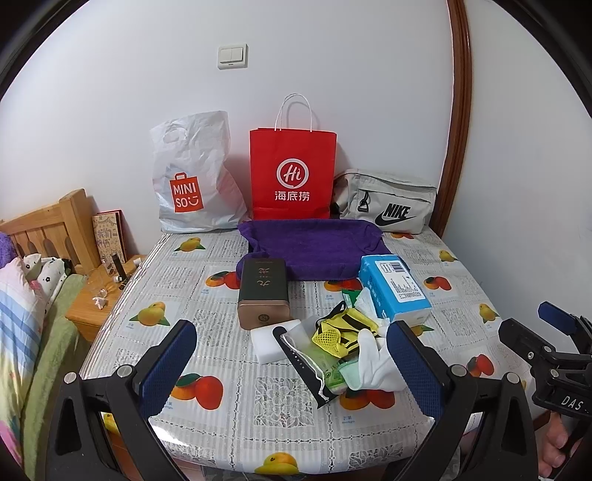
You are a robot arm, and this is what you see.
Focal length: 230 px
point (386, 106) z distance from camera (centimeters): 58.3
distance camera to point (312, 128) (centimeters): 62.7
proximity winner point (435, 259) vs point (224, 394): point (224, 394)
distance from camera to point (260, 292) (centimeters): 35.4
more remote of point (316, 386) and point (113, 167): point (113, 167)
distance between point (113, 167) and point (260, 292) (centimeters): 77.4
